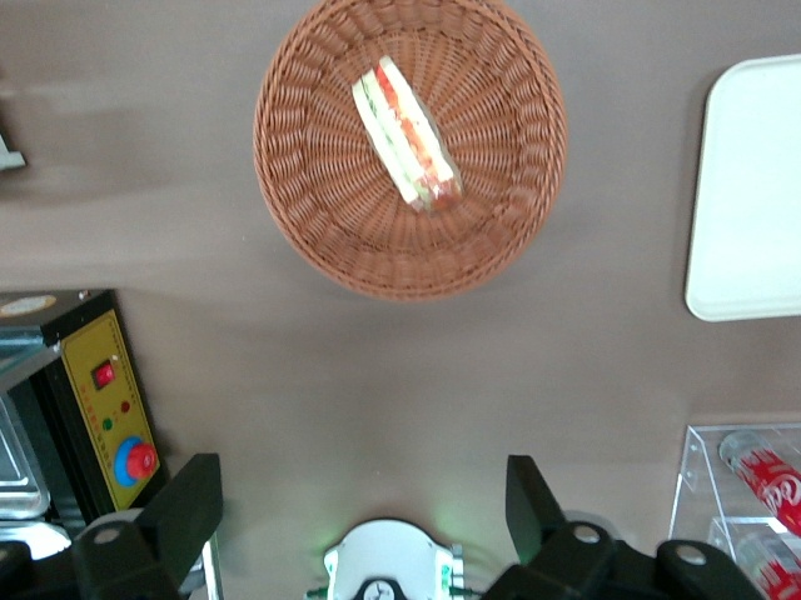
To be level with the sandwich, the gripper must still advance 11 in.
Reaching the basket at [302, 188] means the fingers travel 4 in left, 5 in up and 14 in forward.
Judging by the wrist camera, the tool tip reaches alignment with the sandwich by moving up.
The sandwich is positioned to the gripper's right.
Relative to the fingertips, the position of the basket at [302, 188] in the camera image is higher.
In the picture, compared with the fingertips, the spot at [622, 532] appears lower.
